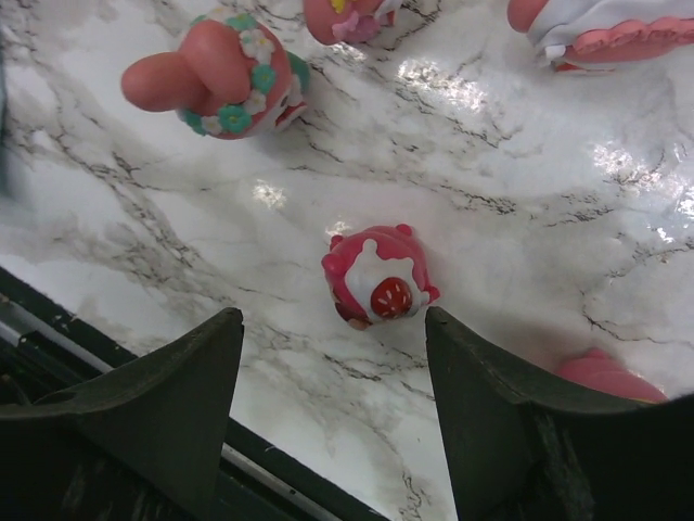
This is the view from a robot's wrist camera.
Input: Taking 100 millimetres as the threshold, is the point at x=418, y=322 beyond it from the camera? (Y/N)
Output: Y.
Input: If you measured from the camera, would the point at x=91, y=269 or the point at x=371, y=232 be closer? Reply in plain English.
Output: It looks like the point at x=371, y=232 is nearer.
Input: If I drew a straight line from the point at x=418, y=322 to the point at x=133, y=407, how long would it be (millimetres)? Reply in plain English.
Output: That's roughly 141 millimetres.
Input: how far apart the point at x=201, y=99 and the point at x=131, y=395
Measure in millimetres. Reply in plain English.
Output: My estimate is 98 millimetres.
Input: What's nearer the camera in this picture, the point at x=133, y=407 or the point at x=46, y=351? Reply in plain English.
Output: Closer: the point at x=133, y=407
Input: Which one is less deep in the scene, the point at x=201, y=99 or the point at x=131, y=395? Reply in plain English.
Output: That's the point at x=131, y=395.
